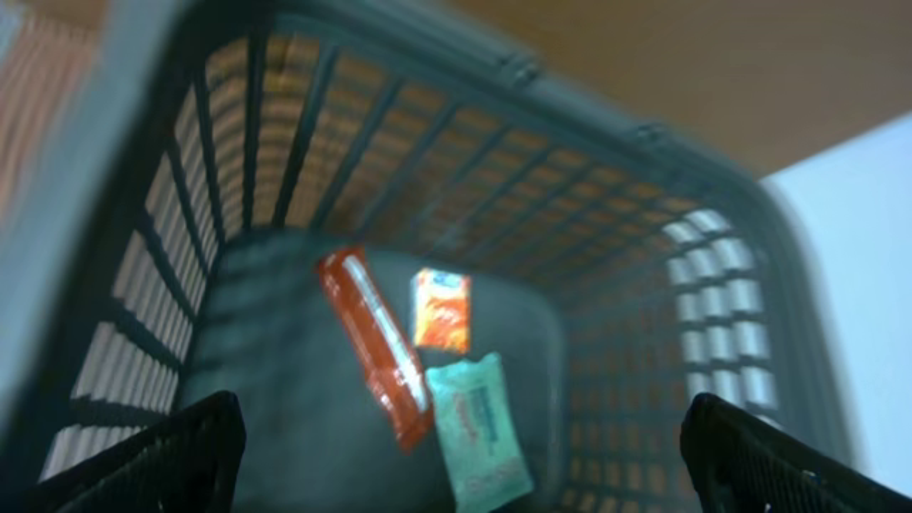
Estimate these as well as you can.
Lateral shift needed to align the end effector with the red-orange packet located at x=394, y=372 (mm)? Return JSON. Positive means left. Answer: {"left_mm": 57}
Robot, how far forward along the tool axis is the orange snack packet located at x=438, y=287 from your fingertips (mm)? Return JSON. Answer: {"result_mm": 322}
Along the gripper's pointing direction, how far is the fingertip plane from the red-orange packet located at x=394, y=372 (mm)? Return JSON. Answer: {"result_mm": 248}
Exercise: find the lateral displacement from the fingertips to the orange snack packet located at x=438, y=287. Answer in mm. Return JSON. Positive means left. Answer: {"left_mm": 21}
